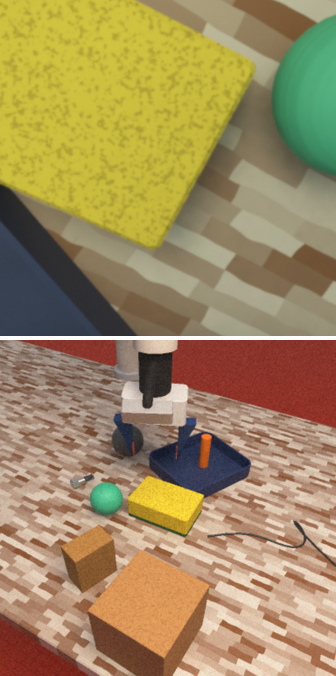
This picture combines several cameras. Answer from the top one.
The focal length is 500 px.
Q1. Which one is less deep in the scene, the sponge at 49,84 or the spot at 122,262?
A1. The sponge at 49,84

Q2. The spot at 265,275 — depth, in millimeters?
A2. 226 millimeters

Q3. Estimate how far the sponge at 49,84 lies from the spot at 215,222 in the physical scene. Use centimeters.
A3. 9.8 centimeters

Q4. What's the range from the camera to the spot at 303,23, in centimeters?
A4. 19.6 centimeters

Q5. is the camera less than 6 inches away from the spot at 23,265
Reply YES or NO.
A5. NO

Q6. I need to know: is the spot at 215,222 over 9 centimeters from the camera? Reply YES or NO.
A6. YES

